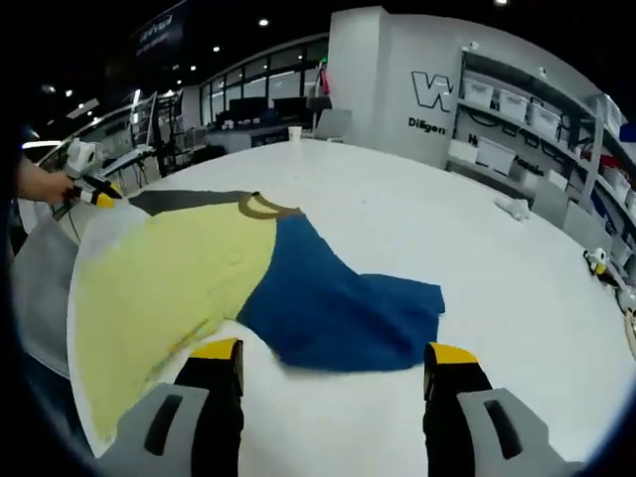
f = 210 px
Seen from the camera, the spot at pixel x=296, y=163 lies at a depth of 63 cm.
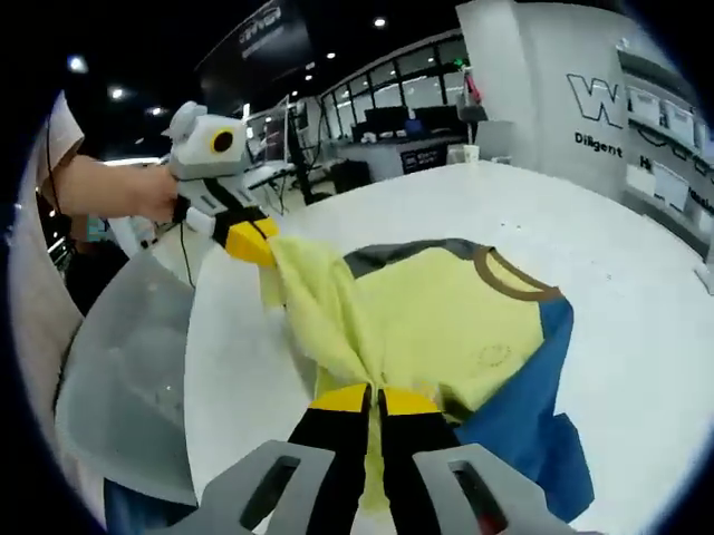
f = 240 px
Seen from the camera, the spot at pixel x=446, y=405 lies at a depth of 16 cm.
